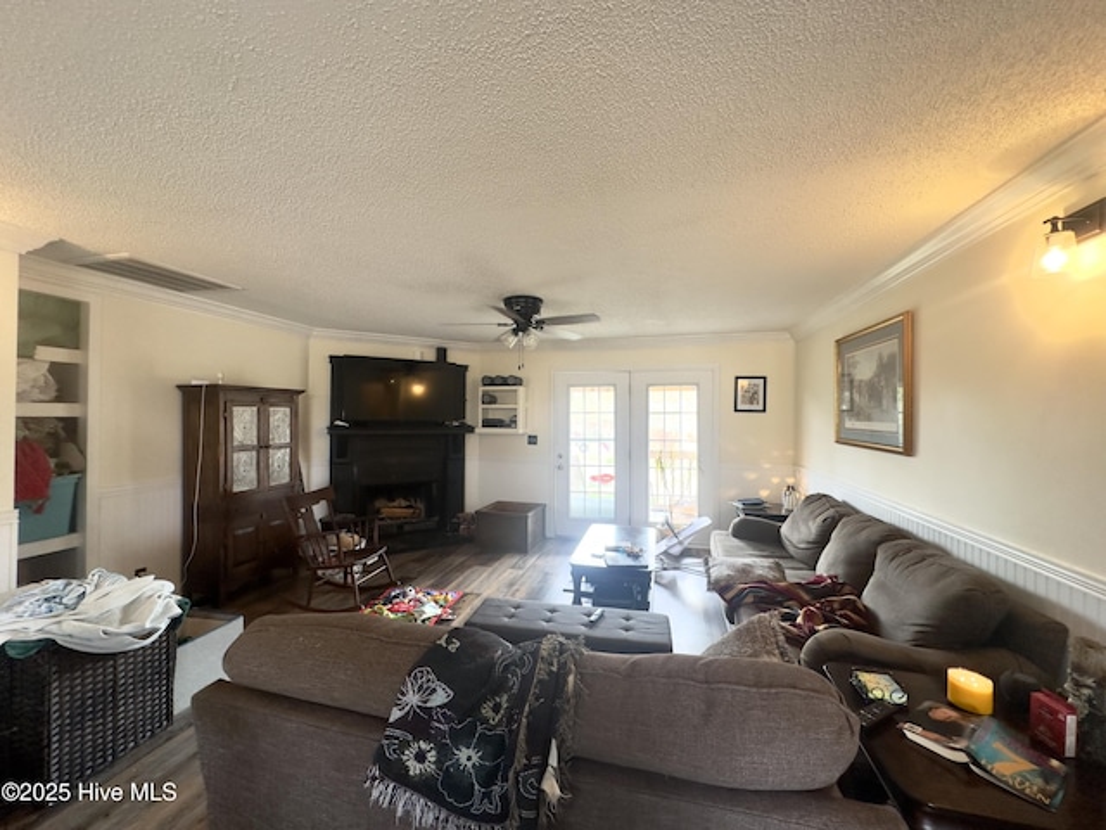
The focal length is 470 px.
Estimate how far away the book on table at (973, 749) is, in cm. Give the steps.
Edges: (911, 714), (1064, 795)
Real size parallel to the image plane ≈ 40.2 cm
Size in the image = √((1064 - 911)² + (795 - 714)²) = 173 px
Depth = focal length · real size / size in the image = 470 · 40.2 / 173 = 109.2 cm
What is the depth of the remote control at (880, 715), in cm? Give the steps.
Edges: (860, 725), (901, 705)
Real size parallel to the image plane ≈ 12.2 cm
Size in the image = √((901 - 860)² + (725 - 705)²) = 46 px
Depth = focal length · real size / size in the image = 470 · 12.2 / 46 = 124.7 cm
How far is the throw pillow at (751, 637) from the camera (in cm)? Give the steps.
Edges: (702, 653), (798, 660)
Real size parallel to the image plane ≈ 31.3 cm
Size in the image = √((798 - 702)² + (660 - 653)²) = 96 px
Depth = focal length · real size / size in the image = 470 · 31.3 / 96 = 153.2 cm
